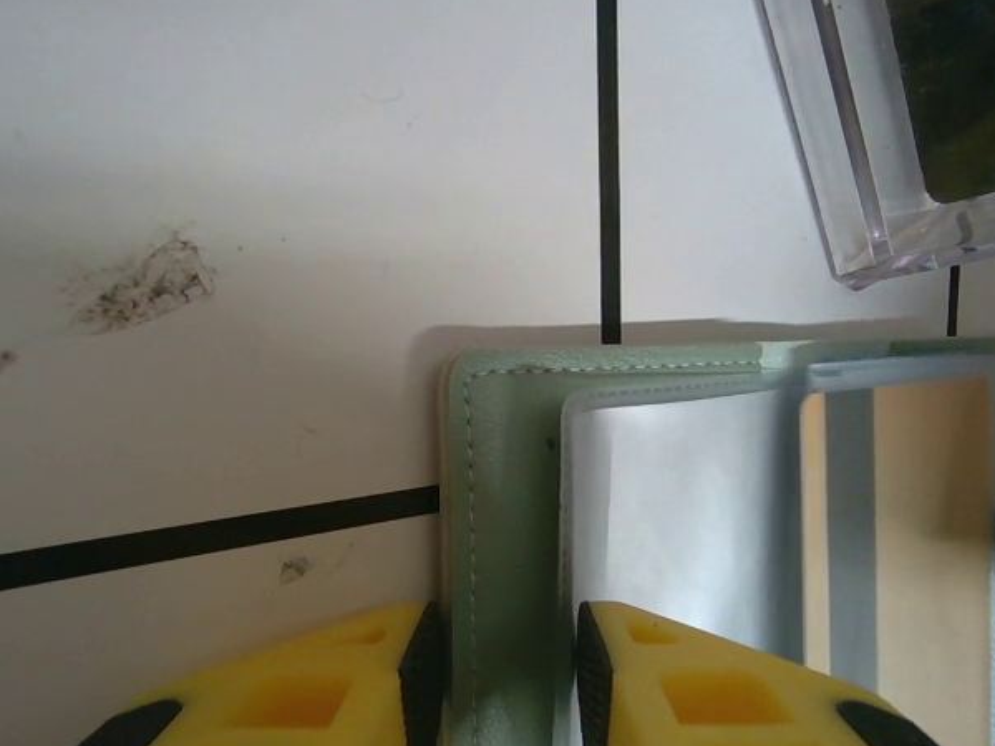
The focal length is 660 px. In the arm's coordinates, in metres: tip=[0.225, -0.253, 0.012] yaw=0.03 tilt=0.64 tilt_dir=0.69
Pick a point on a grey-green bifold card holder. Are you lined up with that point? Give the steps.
Grey-green bifold card holder: at (508, 541)
Spot straight below the gripper: (509, 630)
Error right in the picture ≈ 0.000 m
Error up in the picture ≈ 0.013 m
Picture right, in the arm's axes = (cos(yaw), sin(yaw)) = (cos(0.03), sin(0.03)) = (1.000, 0.030)
Picture up, in the arm's axes = (-sin(yaw), cos(yaw)) = (-0.030, 1.000)
Move = error right * picture right + error up * picture up = 0.000 * (1.000, 0.030) + 0.013 * (-0.030, 1.000) = (0.000, 0.013) m
Goal = tip + move = (0.225, -0.253) + (0.000, 0.013) = (0.225, -0.240) m
Distance to move = sqrt(0.000^2 + 0.013^2) = 0.013 m
Lined up (within 0.02 m)? 0.013 < 0.02, so yes
